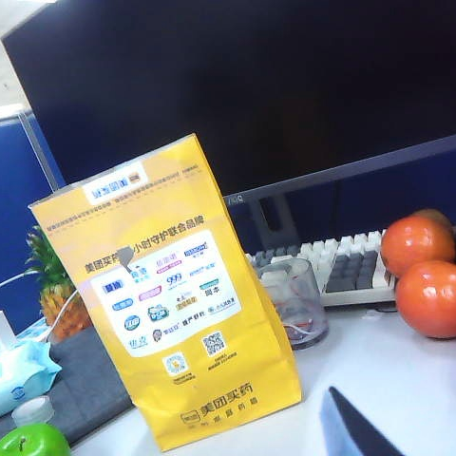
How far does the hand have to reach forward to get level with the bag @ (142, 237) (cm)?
25.5
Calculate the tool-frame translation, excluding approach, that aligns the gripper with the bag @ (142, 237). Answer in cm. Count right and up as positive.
-4.5, -12.4
